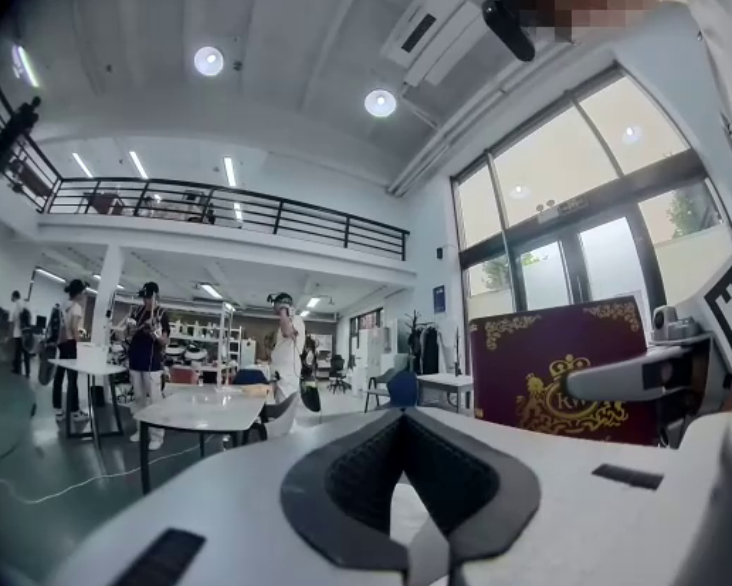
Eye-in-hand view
Please report the distance between the lens and the point at 521,301. A rough figure will do.
Answer: 2.4 m
What's the camera depth reading for the point at 224,274? A rough figure will do.
Answer: 4.3 m
I'm checking: the point at 575,236 further than 4.1 m from the camera? Write 1 for yes and 0 for no.
Answer: 0
Which is further into the scene, the point at 226,287 or the point at 458,112?
Answer: The point at 226,287
Work out which of the point at 314,287 and the point at 237,214 is closer to the camera.
Answer: The point at 237,214
I'd like to know the distance between the point at 224,274 and the point at 458,112. A rough figure will do.
Answer: 5.4 m
